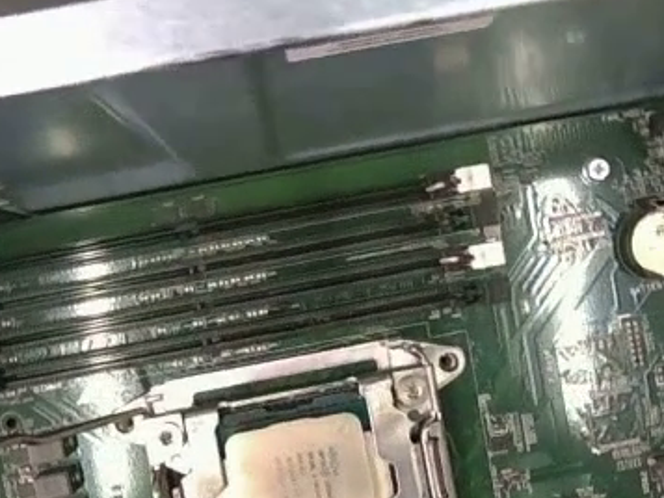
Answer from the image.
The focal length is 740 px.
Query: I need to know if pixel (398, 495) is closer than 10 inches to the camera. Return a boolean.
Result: true
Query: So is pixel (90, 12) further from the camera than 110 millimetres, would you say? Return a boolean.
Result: false
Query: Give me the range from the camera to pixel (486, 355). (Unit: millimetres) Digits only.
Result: 217
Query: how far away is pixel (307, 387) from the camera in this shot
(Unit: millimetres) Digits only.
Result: 210
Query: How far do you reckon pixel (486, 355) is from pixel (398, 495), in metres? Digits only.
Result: 0.048
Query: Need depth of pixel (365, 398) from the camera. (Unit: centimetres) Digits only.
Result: 20.8
